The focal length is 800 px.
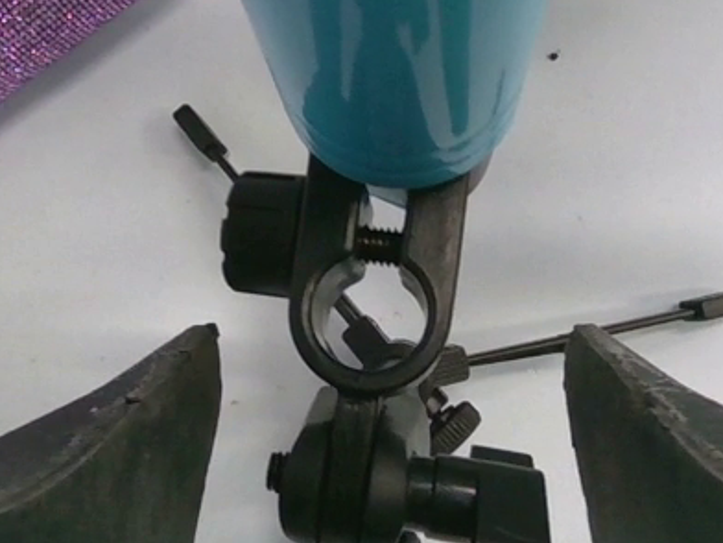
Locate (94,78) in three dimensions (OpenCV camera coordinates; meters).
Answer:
(-0.101, -0.074, 0.305)

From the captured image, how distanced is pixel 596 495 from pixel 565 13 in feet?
0.71

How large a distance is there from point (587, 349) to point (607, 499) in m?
0.03

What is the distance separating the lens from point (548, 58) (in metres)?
0.29

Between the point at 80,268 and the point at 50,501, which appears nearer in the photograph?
the point at 50,501

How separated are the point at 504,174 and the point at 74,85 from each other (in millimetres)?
167

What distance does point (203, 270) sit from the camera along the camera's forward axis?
29.9 centimetres

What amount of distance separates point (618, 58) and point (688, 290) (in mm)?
89

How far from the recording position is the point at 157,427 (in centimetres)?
11.1

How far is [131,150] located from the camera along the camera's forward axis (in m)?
0.30

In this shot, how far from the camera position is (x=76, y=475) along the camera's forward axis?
8.5 cm

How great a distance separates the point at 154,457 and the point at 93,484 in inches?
0.79

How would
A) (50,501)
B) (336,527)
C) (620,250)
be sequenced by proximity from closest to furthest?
(50,501), (336,527), (620,250)

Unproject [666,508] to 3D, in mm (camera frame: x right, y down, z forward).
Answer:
(35, 27, 91)

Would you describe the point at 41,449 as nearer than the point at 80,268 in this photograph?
Yes

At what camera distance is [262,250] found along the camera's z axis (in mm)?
114

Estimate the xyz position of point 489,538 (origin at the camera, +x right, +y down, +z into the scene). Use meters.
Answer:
(0.016, 0.033, 0.100)

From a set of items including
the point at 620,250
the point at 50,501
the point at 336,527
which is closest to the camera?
the point at 50,501

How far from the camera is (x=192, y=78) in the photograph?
302mm

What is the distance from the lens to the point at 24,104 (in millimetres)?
308

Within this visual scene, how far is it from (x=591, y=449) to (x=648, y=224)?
178mm

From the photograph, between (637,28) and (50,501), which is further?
(637,28)

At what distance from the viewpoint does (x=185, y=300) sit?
0.982 feet
